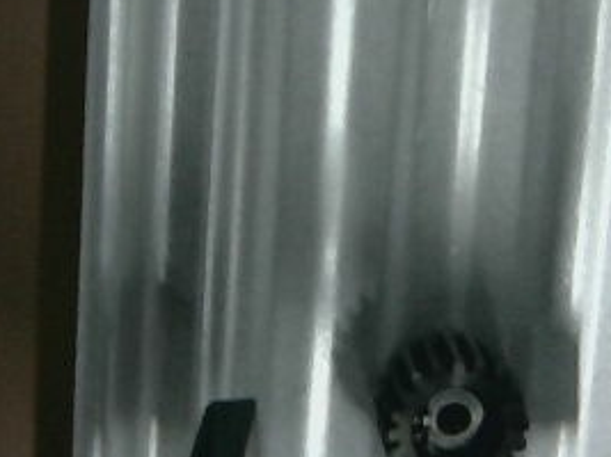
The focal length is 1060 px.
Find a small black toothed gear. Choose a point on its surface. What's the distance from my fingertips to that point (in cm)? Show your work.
Where the fingertips would meet: at (437, 455), depth ≈ 16.0 cm
Small black toothed gear: at (449, 403), depth ≈ 15.8 cm
Forward = object depth − fingertip depth = 15.8 − 16.0 = -0.2 cm
Right of the fingertips ≈ 0.2 cm
Down from the fingertips ≈ -0.9 cm
Distance = √(forward² + right² + down²) = √((-0.2)² + 0.2² + (-0.9)²) = 0.9 cm
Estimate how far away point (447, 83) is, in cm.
16.1
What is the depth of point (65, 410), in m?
0.17
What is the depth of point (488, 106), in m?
0.16
